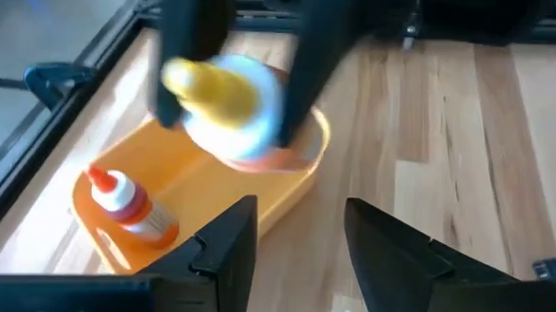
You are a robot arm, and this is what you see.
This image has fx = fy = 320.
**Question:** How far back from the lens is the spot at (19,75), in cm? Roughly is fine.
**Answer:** ~216 cm

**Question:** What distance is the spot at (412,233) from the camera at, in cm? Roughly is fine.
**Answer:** ~8 cm

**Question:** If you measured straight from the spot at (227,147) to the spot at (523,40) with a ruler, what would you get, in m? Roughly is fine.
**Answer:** ~0.50 m

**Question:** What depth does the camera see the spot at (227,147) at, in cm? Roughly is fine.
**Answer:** ~8 cm

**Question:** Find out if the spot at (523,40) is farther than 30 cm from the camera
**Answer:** Yes

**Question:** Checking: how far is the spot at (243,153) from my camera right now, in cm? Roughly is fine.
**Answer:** ~8 cm

